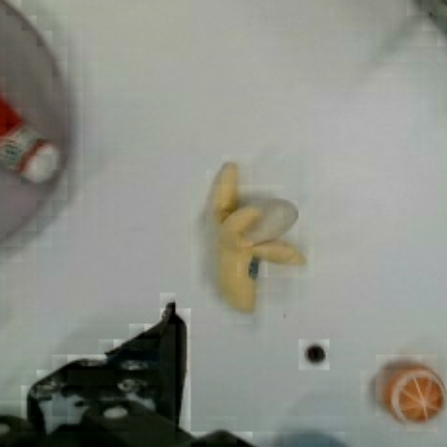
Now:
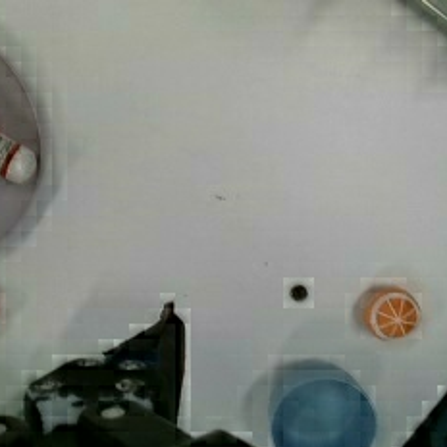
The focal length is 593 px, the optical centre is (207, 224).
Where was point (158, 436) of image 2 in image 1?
on the gripper
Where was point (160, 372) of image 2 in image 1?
on the gripper
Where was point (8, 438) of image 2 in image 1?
on the gripper
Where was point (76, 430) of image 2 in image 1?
on the gripper
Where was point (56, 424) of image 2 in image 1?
on the gripper
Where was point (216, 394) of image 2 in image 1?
hidden
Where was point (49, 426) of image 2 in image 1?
on the gripper
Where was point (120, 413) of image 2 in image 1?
on the gripper
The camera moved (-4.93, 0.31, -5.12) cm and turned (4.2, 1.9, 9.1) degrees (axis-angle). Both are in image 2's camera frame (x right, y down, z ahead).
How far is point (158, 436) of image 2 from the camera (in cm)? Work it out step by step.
In image 1: it moves with the camera, so can't triangulate
Estimated depth: about 9.3 cm
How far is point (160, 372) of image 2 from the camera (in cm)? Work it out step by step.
In image 1: it moves with the camera, so can't triangulate
Estimated depth: about 11.8 cm
